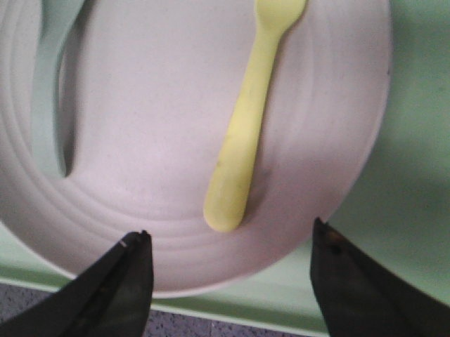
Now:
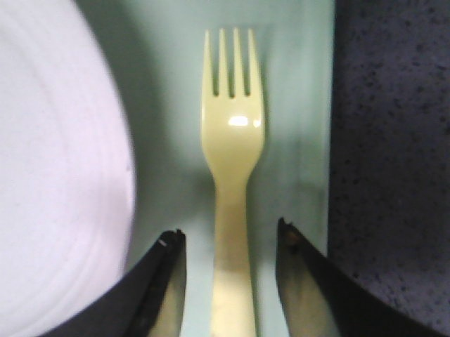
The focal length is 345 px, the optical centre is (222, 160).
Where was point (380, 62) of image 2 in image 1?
out of view
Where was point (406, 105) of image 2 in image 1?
out of view
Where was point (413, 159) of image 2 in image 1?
out of view
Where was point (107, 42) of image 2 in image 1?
out of view
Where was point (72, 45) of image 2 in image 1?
out of view
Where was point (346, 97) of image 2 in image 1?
out of view
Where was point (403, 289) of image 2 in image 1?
out of view
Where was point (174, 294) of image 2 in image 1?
on the gripper
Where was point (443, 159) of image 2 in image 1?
out of view
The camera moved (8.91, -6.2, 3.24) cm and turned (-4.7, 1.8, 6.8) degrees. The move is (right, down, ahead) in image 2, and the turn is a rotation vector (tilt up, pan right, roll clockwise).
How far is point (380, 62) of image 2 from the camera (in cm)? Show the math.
Match in image 1: out of view, so can't triangulate
Depth by eye ≈ 13.6 cm
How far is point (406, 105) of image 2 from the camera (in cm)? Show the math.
Match in image 1: out of view, so can't triangulate
Depth by eye ≈ 13.8 cm
